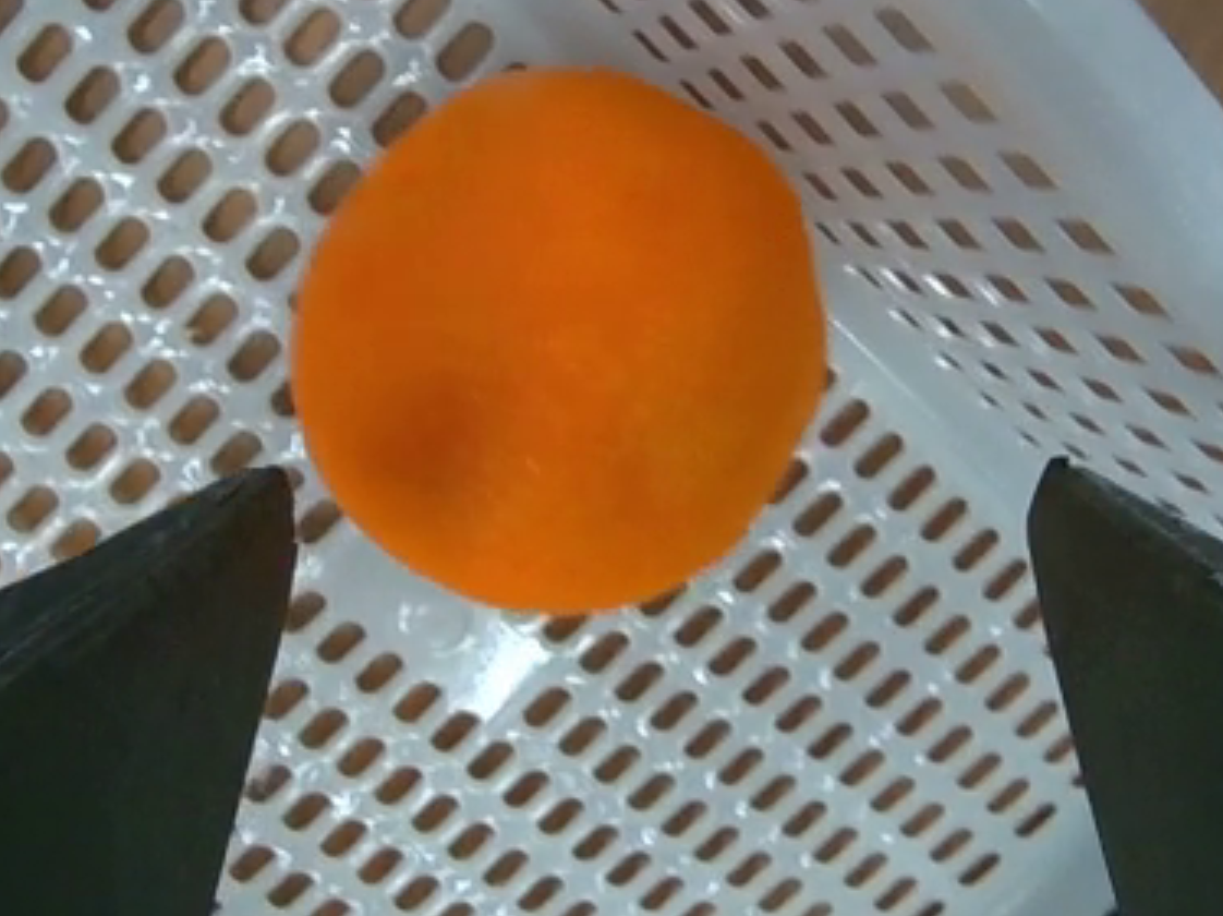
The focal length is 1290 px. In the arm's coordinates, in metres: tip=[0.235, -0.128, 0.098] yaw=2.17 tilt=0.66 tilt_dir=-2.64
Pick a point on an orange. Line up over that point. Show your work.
Orange: at (557, 338)
Going straight down, the gripper lands at: (649, 452)
Gap right in the image ≈ -0.011 m
Gap up in the image ≈ 0.015 m
Image right, in the arm's axes = (cos(yaw), sin(yaw)) = (cos(2.17), sin(2.17)) = (-0.564, 0.826)
Image up, in the arm's axes = (-sin(yaw), cos(yaw)) = (-0.826, -0.564)
Move = gap right × image right + gap up × image up = -0.011 × (-0.564, 0.826) + 0.015 × (-0.826, -0.564) = (-0.006, -0.018) m
Target = tip + move = (0.235, -0.128) + (-0.006, -0.018) = (0.229, -0.146) m
Length of the move = √((-0.006)² + (-0.018)²) = 0.019 m
Lined up before the move (within 0.02 m)? 0.019 < 0.02, so yes
